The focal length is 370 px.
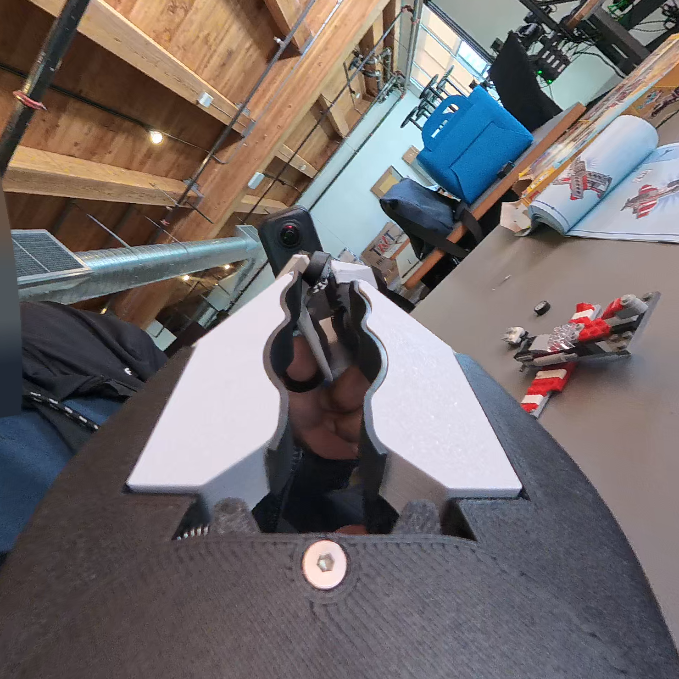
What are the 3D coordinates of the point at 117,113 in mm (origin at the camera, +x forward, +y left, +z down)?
(3052, 1966, -2004)

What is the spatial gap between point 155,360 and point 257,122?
17.072ft

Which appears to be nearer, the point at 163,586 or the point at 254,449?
the point at 163,586

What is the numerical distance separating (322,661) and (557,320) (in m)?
0.368

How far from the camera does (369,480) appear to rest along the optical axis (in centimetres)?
7.9

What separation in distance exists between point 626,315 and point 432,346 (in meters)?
0.191

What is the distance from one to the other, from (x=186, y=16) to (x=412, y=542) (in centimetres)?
422.6

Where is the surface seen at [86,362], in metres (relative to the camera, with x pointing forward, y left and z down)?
(0.339, 0.236, 0.021)

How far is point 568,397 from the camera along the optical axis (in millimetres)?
270

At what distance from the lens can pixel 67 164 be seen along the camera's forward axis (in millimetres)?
2924

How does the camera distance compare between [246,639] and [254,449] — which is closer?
[246,639]

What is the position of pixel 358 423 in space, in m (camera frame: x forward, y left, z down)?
(0.232, -0.011, 0.051)

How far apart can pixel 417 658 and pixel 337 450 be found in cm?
21.5

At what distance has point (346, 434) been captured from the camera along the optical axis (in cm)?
23.8

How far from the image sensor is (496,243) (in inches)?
27.38

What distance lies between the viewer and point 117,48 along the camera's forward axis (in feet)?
7.648

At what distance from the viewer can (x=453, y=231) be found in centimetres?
124.3

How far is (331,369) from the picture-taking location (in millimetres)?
233

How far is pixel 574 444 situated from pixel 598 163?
35.0 cm

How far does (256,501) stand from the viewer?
0.077 metres
